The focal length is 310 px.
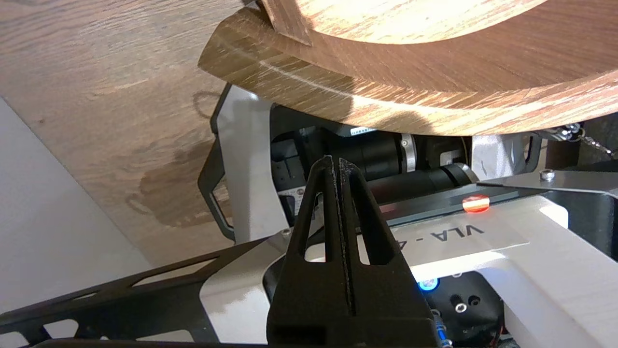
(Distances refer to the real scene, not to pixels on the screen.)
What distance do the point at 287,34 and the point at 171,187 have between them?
756 millimetres

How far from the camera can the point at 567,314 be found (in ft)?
0.494

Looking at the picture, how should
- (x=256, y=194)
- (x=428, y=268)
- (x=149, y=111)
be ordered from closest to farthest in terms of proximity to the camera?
(x=428, y=268) → (x=256, y=194) → (x=149, y=111)

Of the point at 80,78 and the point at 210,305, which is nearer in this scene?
the point at 210,305

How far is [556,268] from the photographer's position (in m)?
0.175

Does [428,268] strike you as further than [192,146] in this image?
No

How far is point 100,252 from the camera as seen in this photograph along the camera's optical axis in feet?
2.644

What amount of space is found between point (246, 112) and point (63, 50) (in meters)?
0.466

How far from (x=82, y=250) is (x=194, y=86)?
48.3 cm

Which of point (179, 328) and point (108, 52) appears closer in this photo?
point (179, 328)

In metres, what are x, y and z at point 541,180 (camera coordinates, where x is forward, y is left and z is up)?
(0.257, -0.190, 0.000)

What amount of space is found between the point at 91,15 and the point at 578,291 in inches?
31.71

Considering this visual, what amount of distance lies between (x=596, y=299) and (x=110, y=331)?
0.333 metres

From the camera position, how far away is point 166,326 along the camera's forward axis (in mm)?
258

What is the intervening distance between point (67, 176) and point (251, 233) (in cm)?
54.0

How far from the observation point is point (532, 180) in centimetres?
26.2

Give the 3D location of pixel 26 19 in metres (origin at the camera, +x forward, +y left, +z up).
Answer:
(0.609, 0.541, 0.307)

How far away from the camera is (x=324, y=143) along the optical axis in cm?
53.9

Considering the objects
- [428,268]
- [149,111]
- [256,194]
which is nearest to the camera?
[428,268]

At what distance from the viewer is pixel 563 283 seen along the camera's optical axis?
165mm

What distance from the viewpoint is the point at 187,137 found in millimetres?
742

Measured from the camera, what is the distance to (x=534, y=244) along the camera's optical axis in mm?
196

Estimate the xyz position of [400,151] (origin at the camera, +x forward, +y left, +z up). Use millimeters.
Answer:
(555, -159, 49)
